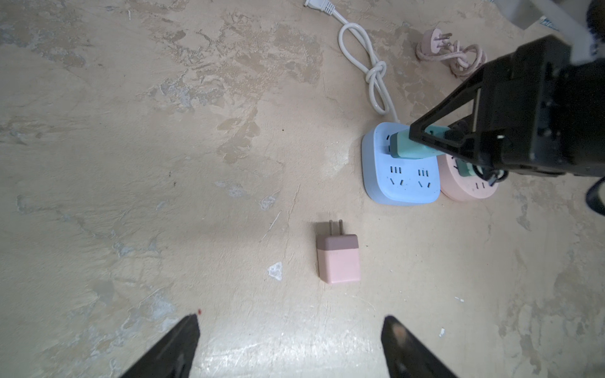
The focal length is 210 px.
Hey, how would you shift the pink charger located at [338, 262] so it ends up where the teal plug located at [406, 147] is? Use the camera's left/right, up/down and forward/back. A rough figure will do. 75 millimetres to the right, 114 millimetres up and 8 millimetres forward
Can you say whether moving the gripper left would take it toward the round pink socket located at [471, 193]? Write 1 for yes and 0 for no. 0
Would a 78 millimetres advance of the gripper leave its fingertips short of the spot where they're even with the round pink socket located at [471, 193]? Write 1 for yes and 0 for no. 1
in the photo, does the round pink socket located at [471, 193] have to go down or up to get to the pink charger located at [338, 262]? down
